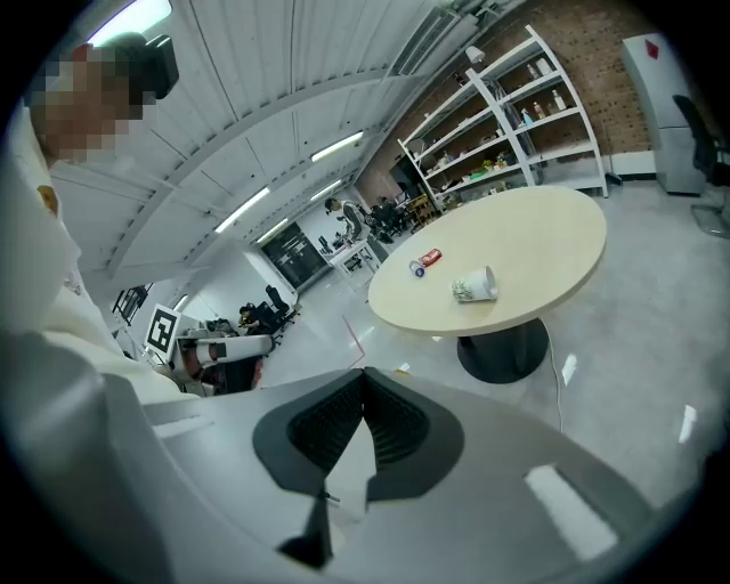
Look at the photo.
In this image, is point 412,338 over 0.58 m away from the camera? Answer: Yes.
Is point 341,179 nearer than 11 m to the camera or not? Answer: Yes.
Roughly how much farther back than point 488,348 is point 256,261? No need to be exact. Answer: 3.8 m.
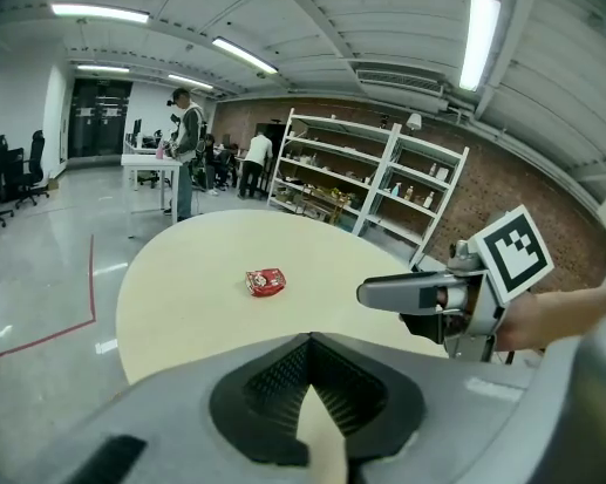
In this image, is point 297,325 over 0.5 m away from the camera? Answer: No.
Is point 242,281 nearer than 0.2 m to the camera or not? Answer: No.
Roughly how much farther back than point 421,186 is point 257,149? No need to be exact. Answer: 0.9 m.
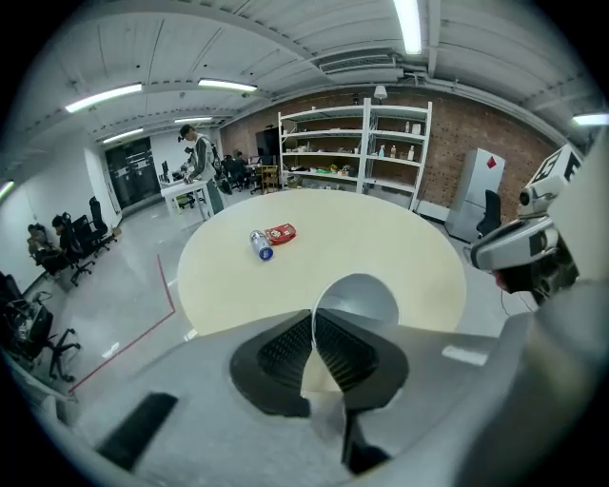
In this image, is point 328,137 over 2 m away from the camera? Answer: Yes.
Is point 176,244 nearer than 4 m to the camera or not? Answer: Yes.
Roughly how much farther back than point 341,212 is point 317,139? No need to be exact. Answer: 2.4 m.
